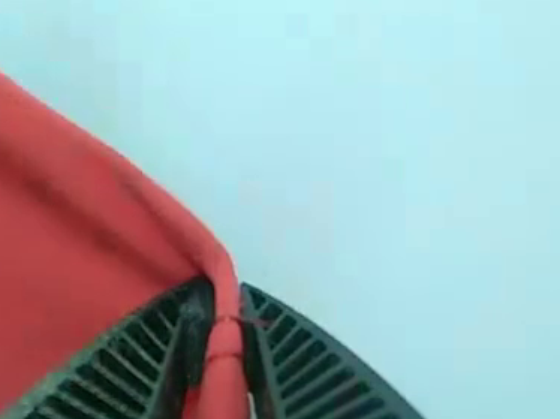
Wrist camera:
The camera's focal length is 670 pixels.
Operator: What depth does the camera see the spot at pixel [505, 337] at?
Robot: Roughly 0.612m
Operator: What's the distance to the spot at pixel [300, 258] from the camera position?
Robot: Roughly 0.610m
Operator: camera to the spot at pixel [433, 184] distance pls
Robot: Roughly 0.571m
